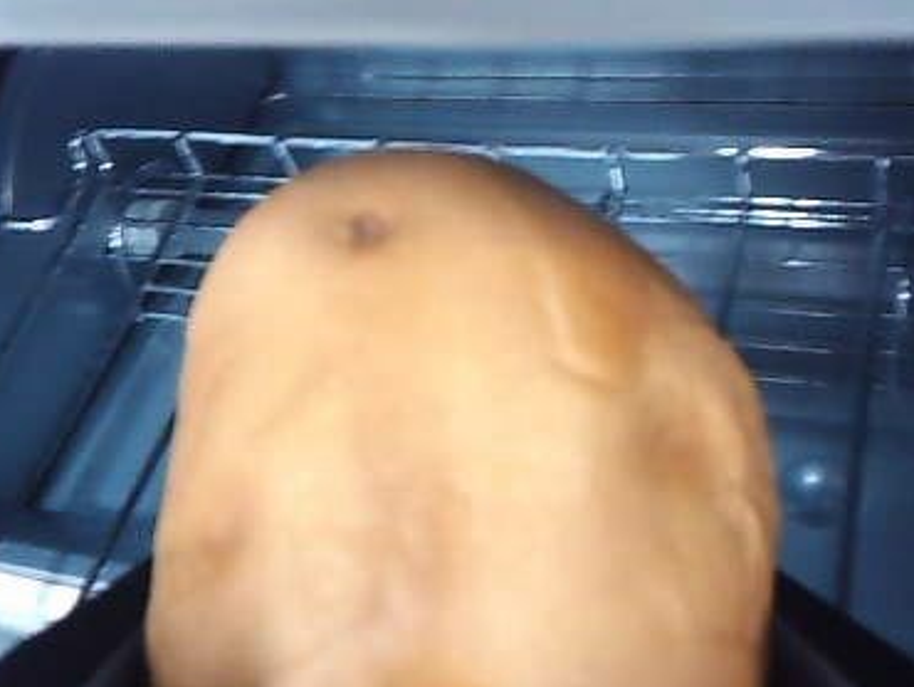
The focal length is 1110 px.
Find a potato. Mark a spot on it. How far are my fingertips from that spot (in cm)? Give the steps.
Where the fingertips would meet: pixel (470, 564), depth ~ 13.4 cm
Potato: pixel (460, 594), depth ~ 8.1 cm
Ahead = object depth - fingertip depth = 8.1 - 13.4 = -5.3 cm
Right of the fingertips ~ -0.1 cm
Down from the fingertips ~ -0.8 cm
Distance = sqrt(ahead**2 + right**2 + down**2) = sqrt((-5.3)**2 + (-0.1)**2 + (-0.8)**2) = 5.4 cm
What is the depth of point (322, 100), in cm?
32.6
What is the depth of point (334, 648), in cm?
8.1
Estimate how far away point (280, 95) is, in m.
0.331
